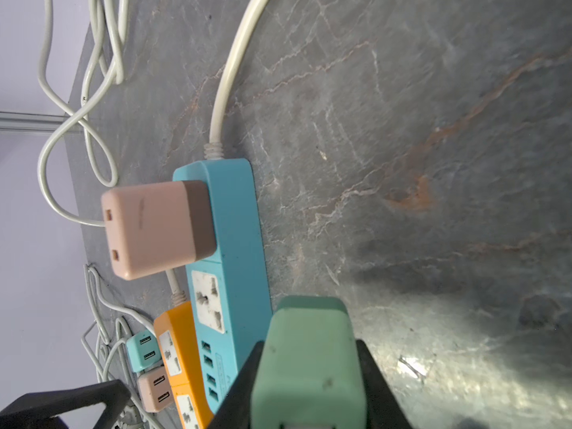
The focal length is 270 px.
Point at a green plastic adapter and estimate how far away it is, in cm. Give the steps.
Location: (307, 396)
Endpoints: (257, 373), (361, 373)
Apparent size = 361 − 257 = 104 px
Physical size ≈ 2.5 cm
Distance = focal length × physical size / apparent size = 270 × 2.5 / 104 = 6.5 cm
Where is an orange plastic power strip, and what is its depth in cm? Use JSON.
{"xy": [174, 325], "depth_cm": 22.1}
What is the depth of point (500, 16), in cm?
8.2
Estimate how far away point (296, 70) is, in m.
0.137
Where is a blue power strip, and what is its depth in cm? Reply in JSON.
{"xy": [228, 282], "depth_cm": 15.5}
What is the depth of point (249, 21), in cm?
14.6
